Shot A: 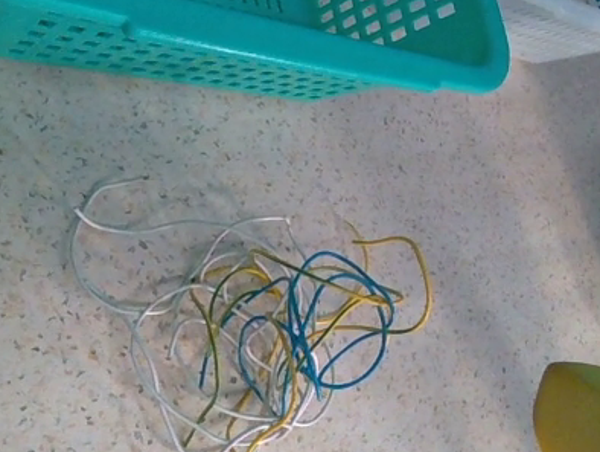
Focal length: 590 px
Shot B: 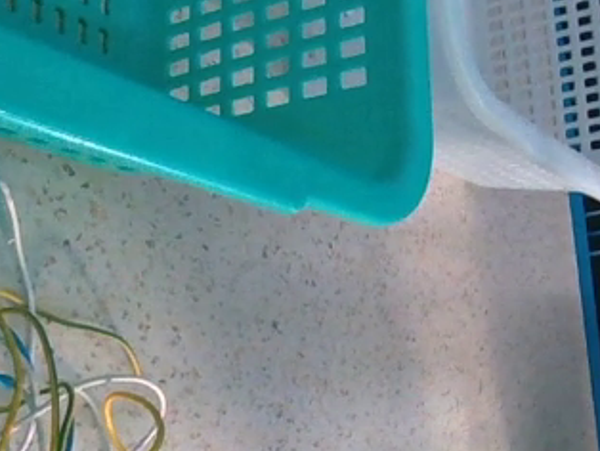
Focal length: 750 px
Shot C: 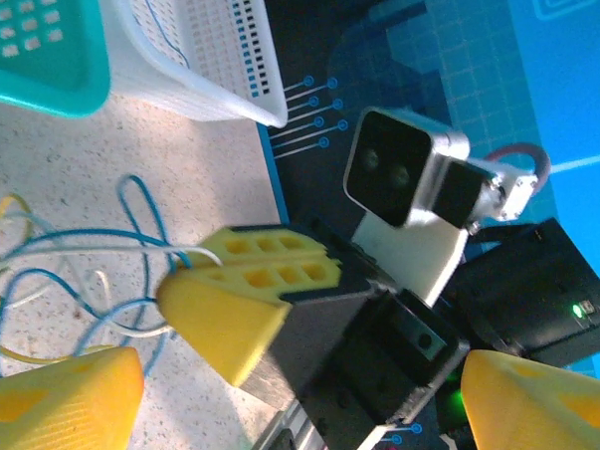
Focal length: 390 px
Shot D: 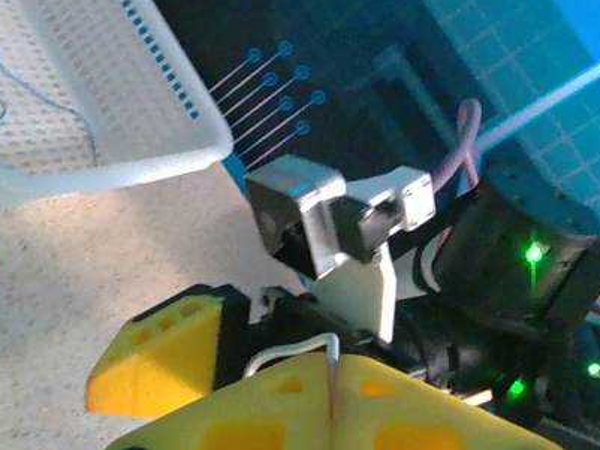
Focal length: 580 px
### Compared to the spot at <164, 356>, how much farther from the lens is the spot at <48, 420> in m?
0.13

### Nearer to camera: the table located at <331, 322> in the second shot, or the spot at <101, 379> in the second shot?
spot at <101, 379> in the second shot

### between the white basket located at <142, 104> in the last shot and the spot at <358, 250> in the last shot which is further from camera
white basket located at <142, 104> in the last shot

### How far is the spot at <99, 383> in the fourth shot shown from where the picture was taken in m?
0.23

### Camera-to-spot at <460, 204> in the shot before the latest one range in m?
0.15

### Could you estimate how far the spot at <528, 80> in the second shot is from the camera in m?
0.50

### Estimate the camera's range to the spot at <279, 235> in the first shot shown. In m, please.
0.31

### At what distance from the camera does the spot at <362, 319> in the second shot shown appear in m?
0.37

